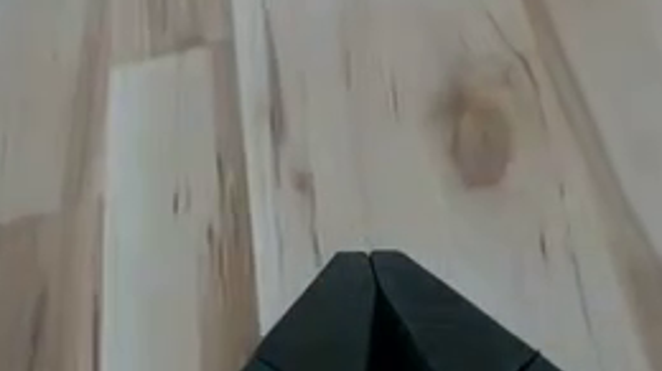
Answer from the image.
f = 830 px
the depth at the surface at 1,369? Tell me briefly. Measured from the camera, the surface at 1,369 is 0.221 m away.
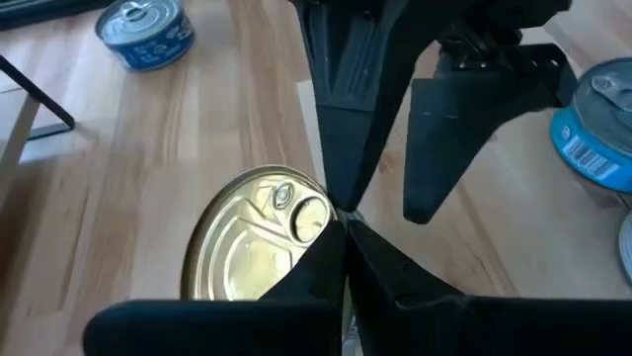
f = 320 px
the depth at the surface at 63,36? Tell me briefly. Measured from the camera, the surface at 63,36 is 0.364 m away.
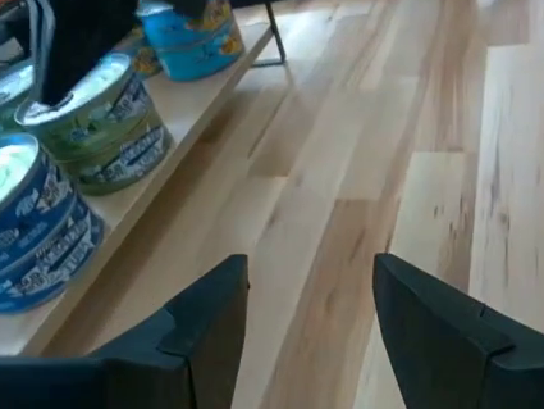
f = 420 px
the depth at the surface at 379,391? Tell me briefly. Measured from the camera, the surface at 379,391 is 0.189 m away.
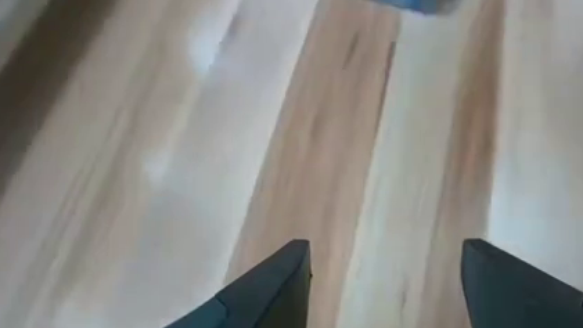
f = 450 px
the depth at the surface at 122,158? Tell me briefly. Measured from the camera, the surface at 122,158 is 0.209 m away.
